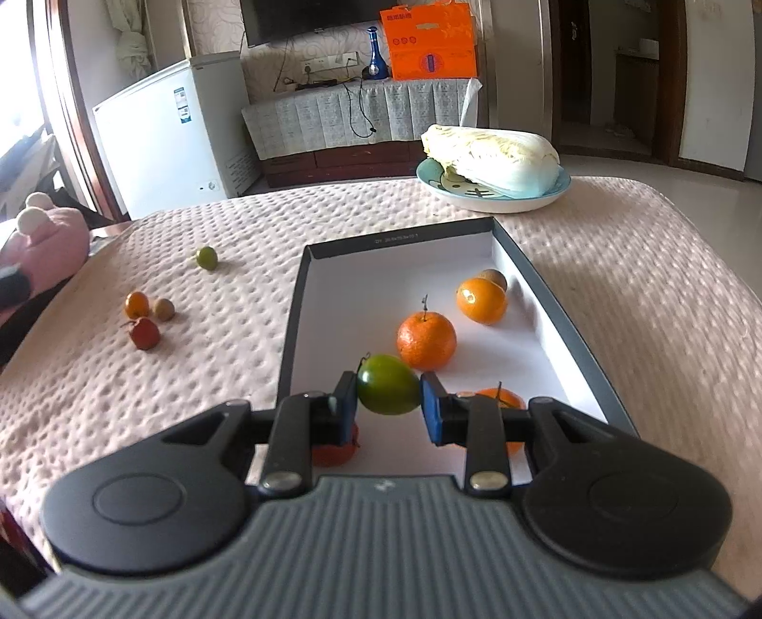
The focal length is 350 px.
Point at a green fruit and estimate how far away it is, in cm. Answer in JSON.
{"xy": [387, 385], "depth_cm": 13.1}
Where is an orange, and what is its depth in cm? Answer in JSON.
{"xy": [480, 297], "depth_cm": 24.4}
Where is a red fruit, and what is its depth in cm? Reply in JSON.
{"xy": [144, 334], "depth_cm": 27.6}
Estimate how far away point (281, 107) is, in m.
1.588
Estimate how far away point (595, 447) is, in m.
0.059
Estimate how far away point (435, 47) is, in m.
1.314
